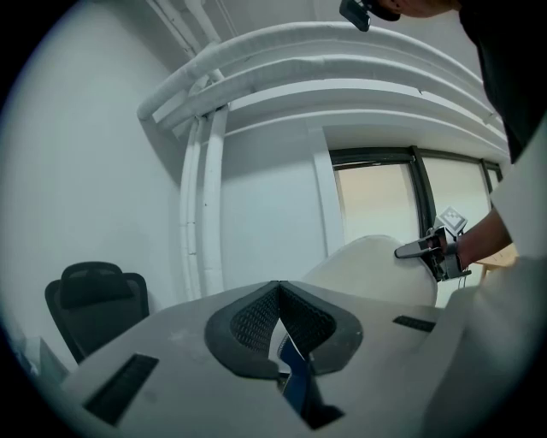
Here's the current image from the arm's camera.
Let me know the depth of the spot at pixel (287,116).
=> Roughly 767 millimeters
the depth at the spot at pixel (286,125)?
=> Roughly 761 millimeters
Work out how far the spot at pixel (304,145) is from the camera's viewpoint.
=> Roughly 720 millimeters
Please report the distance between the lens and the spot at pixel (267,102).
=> Roughly 695 millimeters
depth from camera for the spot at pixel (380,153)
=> Roughly 832 millimeters
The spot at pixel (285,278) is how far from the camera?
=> Roughly 669 millimeters
